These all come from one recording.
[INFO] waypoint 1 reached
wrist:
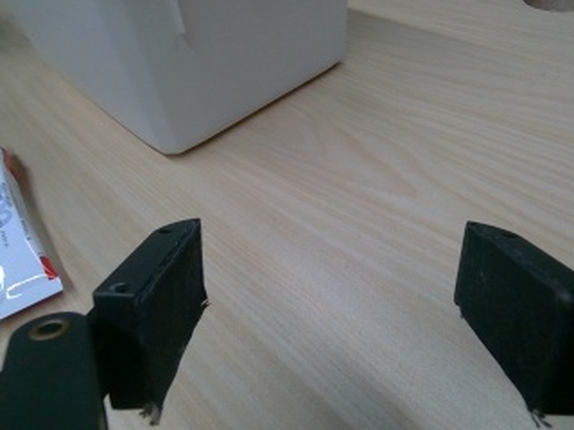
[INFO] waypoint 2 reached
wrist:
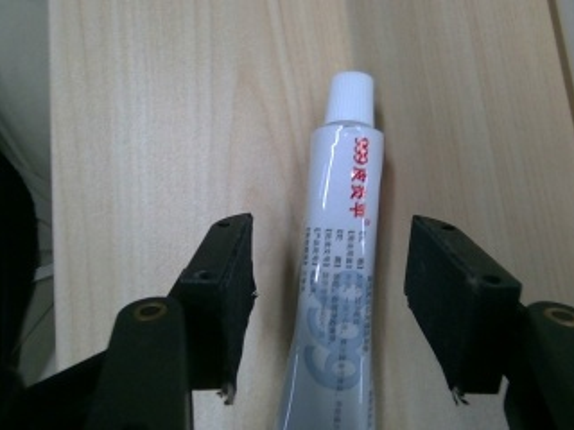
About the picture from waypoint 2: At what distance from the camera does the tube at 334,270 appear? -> Maybe 10.6 centimetres.
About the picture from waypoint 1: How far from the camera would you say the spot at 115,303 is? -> Around 6.5 centimetres.
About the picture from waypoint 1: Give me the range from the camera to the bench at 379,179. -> The depth is 20.2 centimetres.
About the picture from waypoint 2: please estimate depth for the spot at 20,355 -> It's about 21.3 centimetres away.
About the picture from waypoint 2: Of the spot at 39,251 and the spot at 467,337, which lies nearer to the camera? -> Closer: the spot at 467,337
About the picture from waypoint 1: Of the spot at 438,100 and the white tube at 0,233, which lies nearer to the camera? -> It looks like the white tube at 0,233 is nearer.
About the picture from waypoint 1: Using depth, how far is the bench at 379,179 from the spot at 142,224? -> Looks like 12.3 centimetres.
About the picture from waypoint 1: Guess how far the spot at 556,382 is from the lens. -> The depth is 6.9 centimetres.
